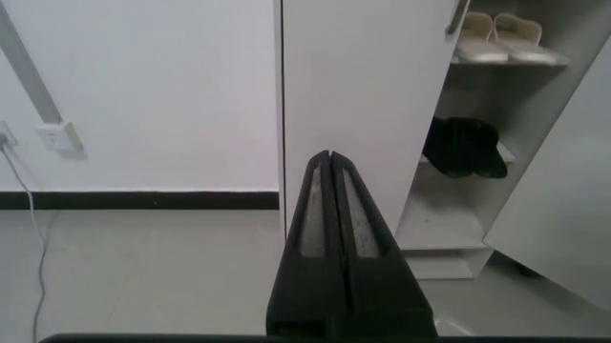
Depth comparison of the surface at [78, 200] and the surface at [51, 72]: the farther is the surface at [78, 200].
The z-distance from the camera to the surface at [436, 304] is 83.9 centimetres.
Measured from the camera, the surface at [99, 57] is 74.3 centimetres away.
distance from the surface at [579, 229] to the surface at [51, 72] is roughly 124.0 centimetres
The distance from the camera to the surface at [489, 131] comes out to 71.8 centimetres.
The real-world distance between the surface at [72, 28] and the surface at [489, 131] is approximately 97.6 centimetres.
